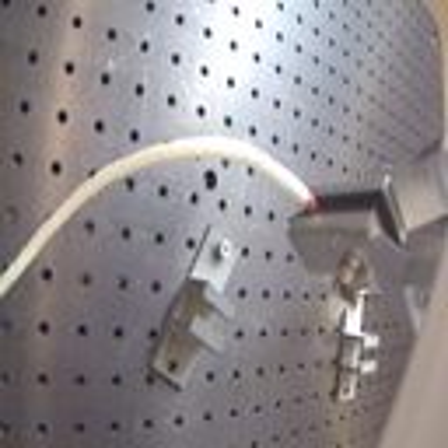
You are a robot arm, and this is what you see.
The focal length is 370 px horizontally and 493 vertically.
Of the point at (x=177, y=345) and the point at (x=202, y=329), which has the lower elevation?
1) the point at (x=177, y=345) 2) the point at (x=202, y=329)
1) the point at (x=177, y=345)

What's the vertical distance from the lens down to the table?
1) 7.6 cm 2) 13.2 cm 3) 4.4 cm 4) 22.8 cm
4) 22.8 cm

